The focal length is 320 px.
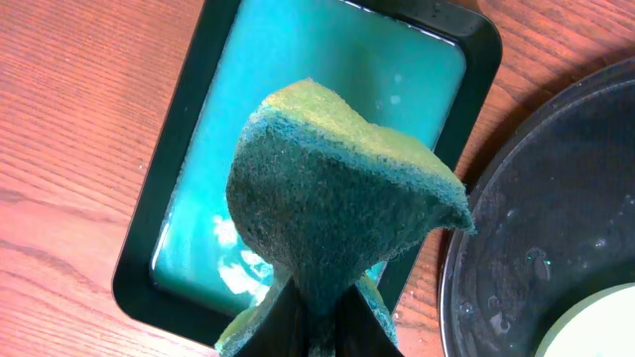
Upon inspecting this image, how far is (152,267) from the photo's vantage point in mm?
248

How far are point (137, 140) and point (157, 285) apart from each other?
0.371 ft

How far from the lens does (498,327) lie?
25.7 cm

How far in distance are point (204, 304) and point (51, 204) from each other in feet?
0.47

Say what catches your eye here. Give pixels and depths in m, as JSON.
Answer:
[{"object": "rectangular green tray", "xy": [327, 50], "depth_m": 0.236}, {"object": "green sponge", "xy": [337, 188], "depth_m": 0.076}]

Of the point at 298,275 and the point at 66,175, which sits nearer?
the point at 298,275

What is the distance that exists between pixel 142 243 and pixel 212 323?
79 millimetres

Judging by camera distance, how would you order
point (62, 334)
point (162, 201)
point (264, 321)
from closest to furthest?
point (264, 321)
point (162, 201)
point (62, 334)

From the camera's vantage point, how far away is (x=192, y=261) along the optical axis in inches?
9.82

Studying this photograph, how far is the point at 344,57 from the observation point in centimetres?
23.6

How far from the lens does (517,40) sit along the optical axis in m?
0.24

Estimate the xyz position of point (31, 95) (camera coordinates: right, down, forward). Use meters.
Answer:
(-0.219, -0.064, 0.242)

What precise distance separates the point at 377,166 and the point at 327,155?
0.01 metres

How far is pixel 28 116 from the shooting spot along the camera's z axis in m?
0.24

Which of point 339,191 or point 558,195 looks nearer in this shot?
point 339,191

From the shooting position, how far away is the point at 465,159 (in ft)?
0.81

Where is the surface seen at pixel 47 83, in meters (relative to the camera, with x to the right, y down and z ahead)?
(-0.207, -0.072, 0.241)

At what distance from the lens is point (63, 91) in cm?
24.2
